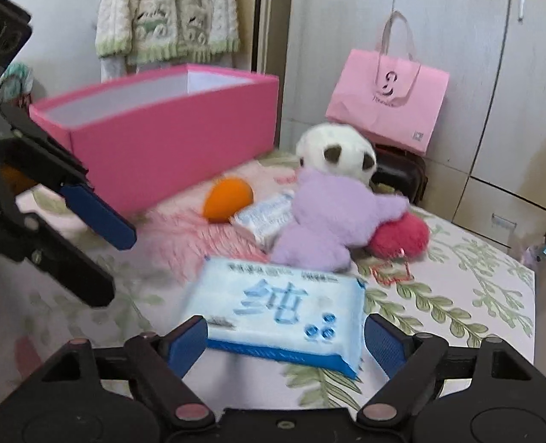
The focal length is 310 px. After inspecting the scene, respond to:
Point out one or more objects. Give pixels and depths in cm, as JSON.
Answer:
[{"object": "pink paper bag", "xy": [387, 109], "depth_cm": 80.7}, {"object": "pink box", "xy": [161, 139], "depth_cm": 29.4}, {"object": "red pompom", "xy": [400, 235], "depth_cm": 25.6}]

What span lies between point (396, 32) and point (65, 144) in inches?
36.92

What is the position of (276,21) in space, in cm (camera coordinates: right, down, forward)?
(0.8, -83.1, 112.4)

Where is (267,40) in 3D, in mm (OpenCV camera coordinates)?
(-30, -738, 1144)

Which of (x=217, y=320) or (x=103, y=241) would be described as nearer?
(x=217, y=320)

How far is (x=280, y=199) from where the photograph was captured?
306 mm

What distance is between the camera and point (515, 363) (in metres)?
0.06

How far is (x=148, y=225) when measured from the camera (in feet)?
0.97

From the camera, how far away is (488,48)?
0.66m

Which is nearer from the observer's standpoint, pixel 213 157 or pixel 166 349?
pixel 166 349

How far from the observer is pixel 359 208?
0.815 ft

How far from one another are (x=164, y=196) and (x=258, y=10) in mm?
726

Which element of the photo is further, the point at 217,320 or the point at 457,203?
the point at 457,203

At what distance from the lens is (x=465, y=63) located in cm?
72.3

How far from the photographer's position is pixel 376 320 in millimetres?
121

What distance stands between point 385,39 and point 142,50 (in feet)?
2.59

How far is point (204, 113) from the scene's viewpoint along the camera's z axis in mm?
324
